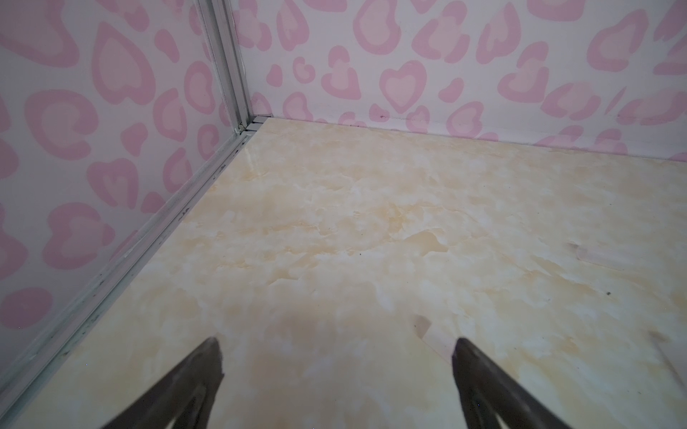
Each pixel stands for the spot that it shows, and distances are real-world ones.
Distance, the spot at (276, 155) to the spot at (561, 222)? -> It's about 0.363 metres.
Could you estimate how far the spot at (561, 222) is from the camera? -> The spot at (561, 222) sits about 0.269 metres away.
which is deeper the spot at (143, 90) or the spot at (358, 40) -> The spot at (358, 40) is the farther one.
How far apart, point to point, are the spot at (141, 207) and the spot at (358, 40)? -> Just about 0.378 metres.
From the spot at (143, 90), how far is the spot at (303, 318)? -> I get 0.317 metres.
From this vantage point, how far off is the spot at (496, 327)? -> It's about 0.192 metres away.
